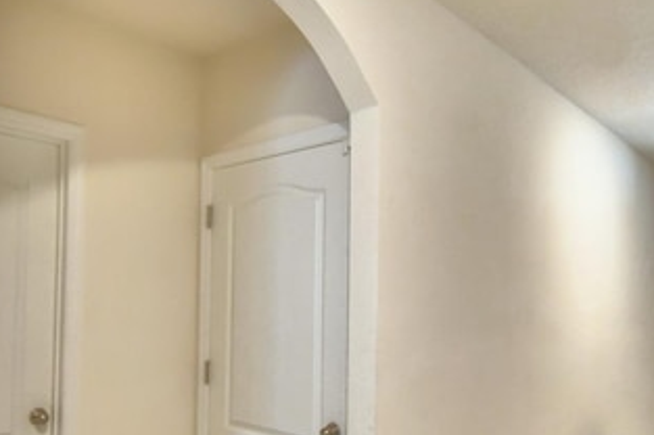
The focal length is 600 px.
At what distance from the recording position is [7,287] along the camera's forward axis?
2.11 metres

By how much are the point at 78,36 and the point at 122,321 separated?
3.78ft

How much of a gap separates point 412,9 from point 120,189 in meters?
1.33

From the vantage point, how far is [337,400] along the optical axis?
2.21 metres

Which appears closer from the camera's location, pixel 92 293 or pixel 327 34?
pixel 327 34

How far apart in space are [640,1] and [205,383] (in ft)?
7.60

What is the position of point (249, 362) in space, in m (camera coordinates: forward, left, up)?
(2.51, 0.34, -0.63)

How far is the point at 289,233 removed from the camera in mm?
2454

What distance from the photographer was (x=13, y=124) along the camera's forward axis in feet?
7.12

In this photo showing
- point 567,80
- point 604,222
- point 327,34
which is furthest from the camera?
point 604,222

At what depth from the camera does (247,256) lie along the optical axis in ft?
8.50

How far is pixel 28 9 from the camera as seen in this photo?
2268mm

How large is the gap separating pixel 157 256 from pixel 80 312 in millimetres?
445

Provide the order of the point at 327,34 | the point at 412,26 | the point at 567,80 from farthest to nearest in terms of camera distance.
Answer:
the point at 567,80 > the point at 412,26 > the point at 327,34

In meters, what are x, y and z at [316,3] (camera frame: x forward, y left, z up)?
(1.83, 0.04, 0.61)

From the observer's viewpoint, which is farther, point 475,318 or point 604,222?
point 604,222

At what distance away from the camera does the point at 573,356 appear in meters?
3.33

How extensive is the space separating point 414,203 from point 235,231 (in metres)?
0.88

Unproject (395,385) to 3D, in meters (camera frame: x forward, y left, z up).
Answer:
(1.98, -0.22, -0.56)

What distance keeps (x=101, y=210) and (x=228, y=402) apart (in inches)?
38.9

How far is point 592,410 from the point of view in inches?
140

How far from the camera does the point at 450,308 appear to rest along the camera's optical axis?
231 centimetres

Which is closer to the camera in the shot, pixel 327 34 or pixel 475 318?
pixel 327 34
